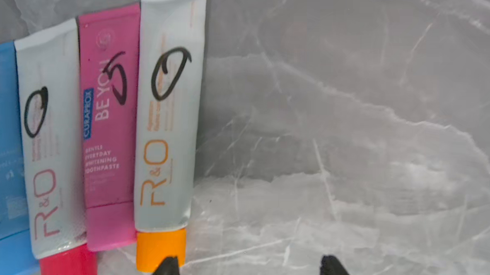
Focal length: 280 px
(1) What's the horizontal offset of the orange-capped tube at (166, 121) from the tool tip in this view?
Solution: 54 millimeters to the left.
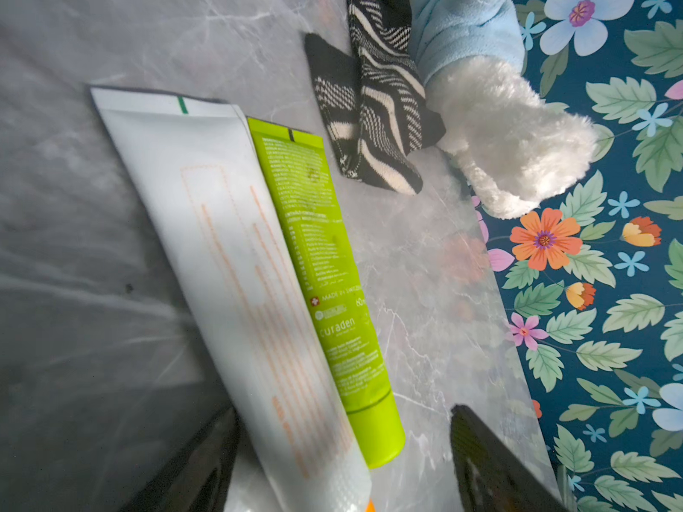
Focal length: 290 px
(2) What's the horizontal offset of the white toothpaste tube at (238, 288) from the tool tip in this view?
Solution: 36 millimeters to the left.
